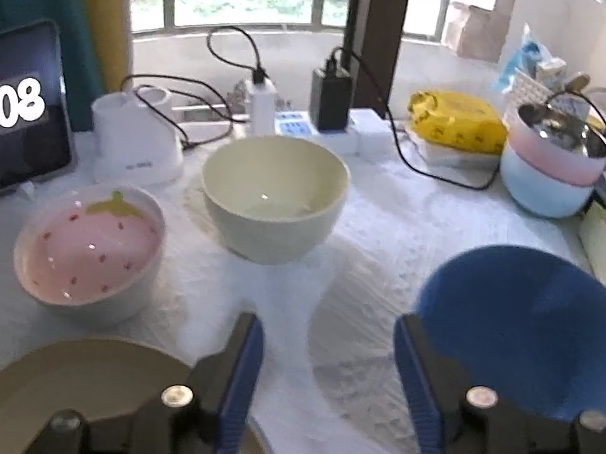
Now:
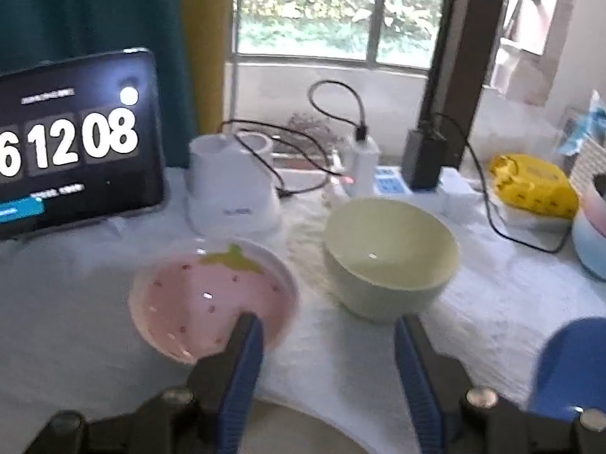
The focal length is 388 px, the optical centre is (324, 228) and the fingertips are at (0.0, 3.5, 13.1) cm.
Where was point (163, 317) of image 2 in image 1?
[52, 268]
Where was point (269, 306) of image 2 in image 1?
[148, 248]
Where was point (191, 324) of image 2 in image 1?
[81, 275]
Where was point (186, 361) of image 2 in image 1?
[67, 306]
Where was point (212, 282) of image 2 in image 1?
[100, 231]
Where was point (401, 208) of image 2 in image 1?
[289, 143]
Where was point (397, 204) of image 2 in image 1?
[285, 139]
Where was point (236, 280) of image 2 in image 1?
[122, 227]
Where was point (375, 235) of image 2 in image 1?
[259, 172]
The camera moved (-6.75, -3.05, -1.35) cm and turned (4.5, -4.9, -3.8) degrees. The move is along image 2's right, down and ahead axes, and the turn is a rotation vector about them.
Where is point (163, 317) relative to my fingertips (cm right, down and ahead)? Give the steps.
Same point in image 1: (52, 268)
Lens distortion: too large to triangulate
Estimated depth ≈ 27.1 cm
Right of the camera ≈ -12.2 cm
Down from the camera ≈ 6.8 cm
From the fingertips = (right, down, depth) - fingertips = (-12.2, 6.8, 27.1) - (0.0, 3.5, 13.1) = (-12.2, 3.3, 14.0) cm
Would the fingertips close on that exact spot? no
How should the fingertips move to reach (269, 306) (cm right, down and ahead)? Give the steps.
Same point in image 1: (148, 248)
Lens distortion: too large to triangulate
Estimated depth ≈ 29.5 cm
Right of the camera ≈ -4.3 cm
Down from the camera ≈ 6.1 cm
From the fingertips = (right, down, depth) - fingertips = (-4.3, 6.1, 29.5) - (0.0, 3.5, 13.1) = (-4.3, 2.6, 16.4) cm
Would the fingertips close on that exact spot? no
